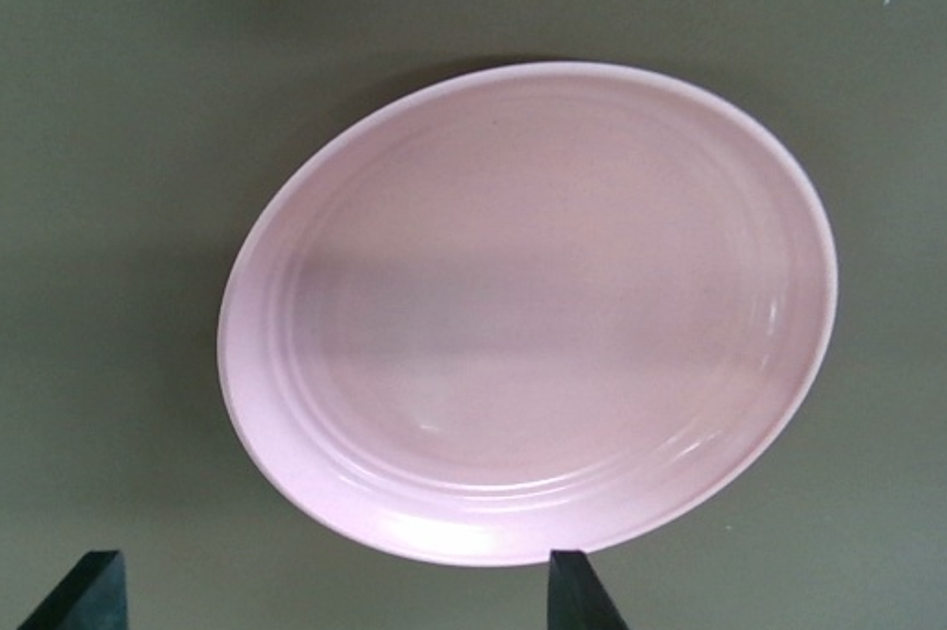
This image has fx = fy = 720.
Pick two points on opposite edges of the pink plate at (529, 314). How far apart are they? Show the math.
Real size ~ 19.3 cm
Edges: (220, 378), (833, 248)
Size in pixels = sqrt((833 - 220)**2 + (378 - 248)**2) = 627 px
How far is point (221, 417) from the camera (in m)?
0.273
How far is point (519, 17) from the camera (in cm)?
19.9
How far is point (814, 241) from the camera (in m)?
0.216
